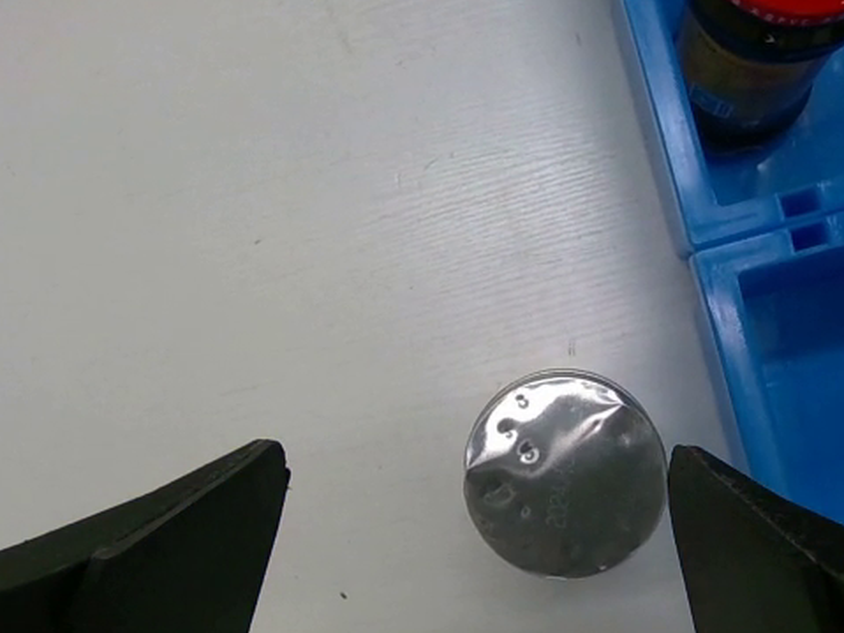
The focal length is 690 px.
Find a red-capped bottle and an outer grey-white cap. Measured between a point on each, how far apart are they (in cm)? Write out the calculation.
Red-capped bottle: pixel (767, 18), depth ≈ 19.8 cm
Outer grey-white cap: pixel (564, 455), depth ≈ 18.9 cm
Gap across the image ≈ 13.9 cm
Depth gap = 19.8 - 18.9 = 0.9 cm
Distance = sqrt(gap across the image^2 + depth gap^2) = sqrt(13.9^2 + 0.9^2) = 13.9 cm
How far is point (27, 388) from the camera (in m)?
0.382
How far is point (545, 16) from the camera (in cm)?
33.9
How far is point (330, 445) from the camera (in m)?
0.357
